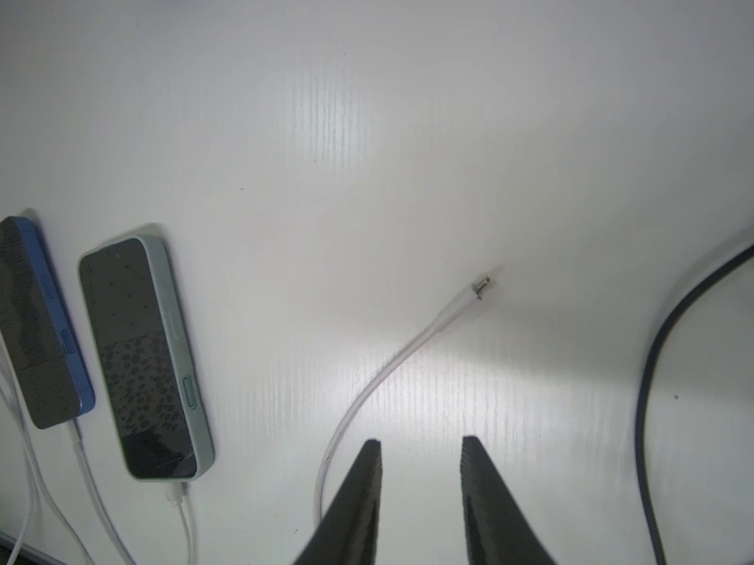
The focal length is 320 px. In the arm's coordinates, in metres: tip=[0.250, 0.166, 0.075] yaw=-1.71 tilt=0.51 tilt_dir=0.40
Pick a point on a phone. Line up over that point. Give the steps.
Phone: pixel (126, 271)
Spot straight below the gripper: (455, 385)
Error right in the image ≈ -0.210 m
Error up in the image ≈ 0.049 m
Image right, in the arm's axes = (cos(yaw), sin(yaw)) = (cos(-1.71), sin(-1.71)) = (-0.139, -0.990)
Image up, in the arm's axes = (-sin(yaw), cos(yaw)) = (0.990, -0.139)
Move = error right × image right + error up × image up = -0.210 × (-0.139, -0.990) + 0.049 × (0.990, -0.139) = (0.078, 0.201) m
New position = tip + move = (0.250, 0.166) + (0.078, 0.201) = (0.328, 0.367) m
Distance to move = √(0.078² + 0.201²) = 0.216 m
Lined up already (within 0.02 m)? 0.216 ≥ 0.02, so no
